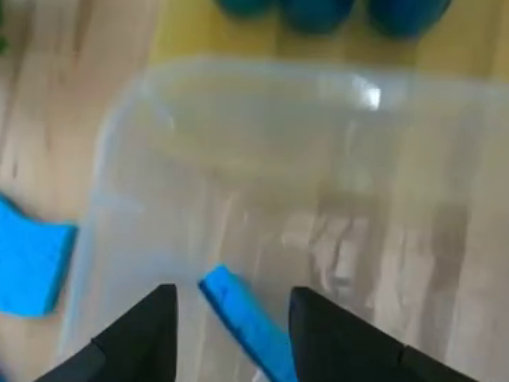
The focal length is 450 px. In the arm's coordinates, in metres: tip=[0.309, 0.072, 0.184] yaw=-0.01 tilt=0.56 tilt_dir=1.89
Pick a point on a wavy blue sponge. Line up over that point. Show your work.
Wavy blue sponge: pixel (255, 342)
Spot straight below the gripper: (266, 311)
Error right in the image ≈ -0.006 m
Error up in the image ≈ -0.014 m
Image right, in the arm's axes = (cos(yaw), sin(yaw)) = (cos(-0.01), sin(-0.01)) = (1.000, -0.010)
Image up, in the arm's axes = (-sin(yaw), cos(yaw)) = (0.010, 1.000)
Move = error right · image right + error up · image up = -0.006 · (1.000, -0.010) + (-0.014) · (0.010, 1.000) = (-0.006, -0.014) m
Goal = tip + move = (0.309, 0.072) + (-0.006, -0.014) = (0.303, 0.058) m
Distance to move = √((-0.006)² + (-0.014)²) = 0.015 m
Lined up before the move (within 0.02 m)? 0.015 < 0.02, so yes
